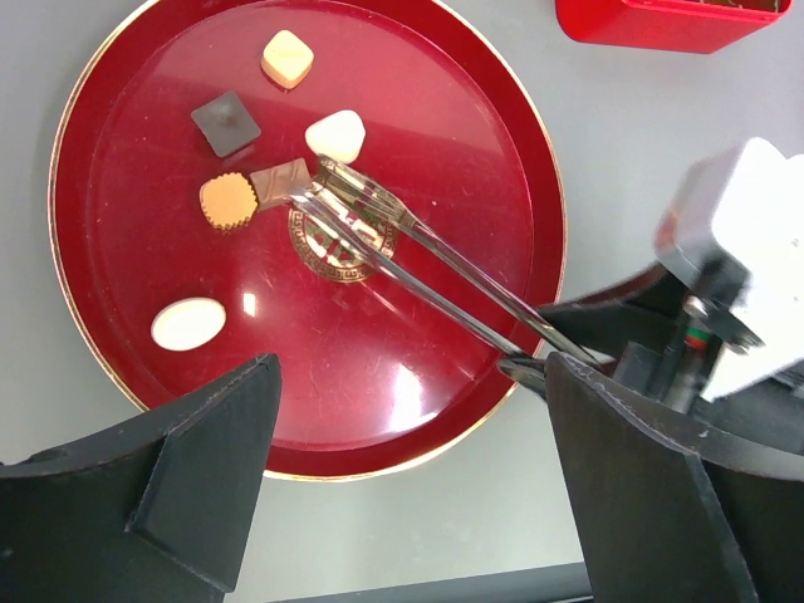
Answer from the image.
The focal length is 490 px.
If the photo were read like a map with north at the top, which of the dark square or the gold emblem would be further north?

the dark square

When the gripper slides sideways to push the dark square, which side of the gripper leads, left or right, from the camera's view?

left

Suppose the dark square gets flicked horizontally so it leaves the picture as soon as possible. Does it go right or left?

left

